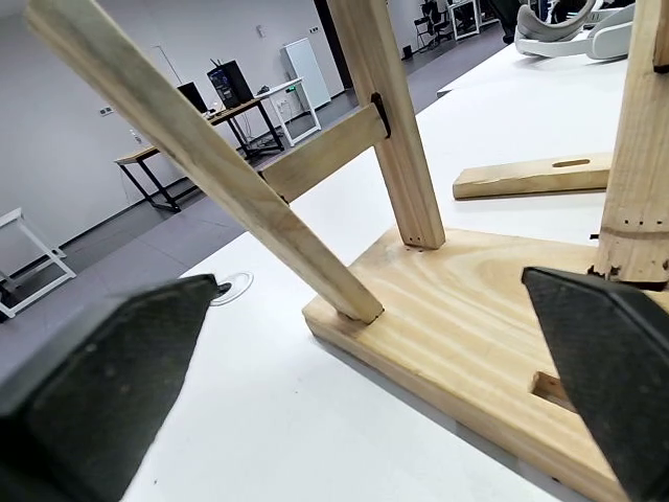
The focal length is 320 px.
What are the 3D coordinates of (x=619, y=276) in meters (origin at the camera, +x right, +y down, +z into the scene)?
(0.161, 0.005, 0.186)

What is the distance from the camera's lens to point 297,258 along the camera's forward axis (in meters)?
0.182

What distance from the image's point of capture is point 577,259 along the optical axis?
0.210m

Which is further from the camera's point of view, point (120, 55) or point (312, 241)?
point (312, 241)

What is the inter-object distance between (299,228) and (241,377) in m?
0.155

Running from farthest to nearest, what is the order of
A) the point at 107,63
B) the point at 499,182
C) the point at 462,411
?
the point at 499,182
the point at 462,411
the point at 107,63

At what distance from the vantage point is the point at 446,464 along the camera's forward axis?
0.532 feet

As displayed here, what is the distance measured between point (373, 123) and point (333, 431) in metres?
0.204

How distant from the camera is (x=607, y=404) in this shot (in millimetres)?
63

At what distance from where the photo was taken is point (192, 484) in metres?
0.203

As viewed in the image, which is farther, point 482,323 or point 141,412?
point 482,323

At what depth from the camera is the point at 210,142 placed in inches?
5.70

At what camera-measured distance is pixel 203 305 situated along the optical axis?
87 mm

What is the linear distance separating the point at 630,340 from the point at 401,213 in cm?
21.8

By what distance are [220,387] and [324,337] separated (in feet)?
0.319

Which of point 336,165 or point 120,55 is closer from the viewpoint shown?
point 120,55

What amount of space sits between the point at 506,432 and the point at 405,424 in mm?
58

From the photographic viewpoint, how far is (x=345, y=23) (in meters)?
0.193

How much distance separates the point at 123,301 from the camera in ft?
0.204

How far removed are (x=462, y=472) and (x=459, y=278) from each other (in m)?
0.121

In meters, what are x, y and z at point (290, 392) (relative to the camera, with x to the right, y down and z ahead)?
(-0.041, 0.093, 0.236)

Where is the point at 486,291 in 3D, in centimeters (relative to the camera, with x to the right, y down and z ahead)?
(9.4, 1.5, 21.2)

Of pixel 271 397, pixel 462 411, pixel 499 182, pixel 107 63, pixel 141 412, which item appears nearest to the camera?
pixel 141 412
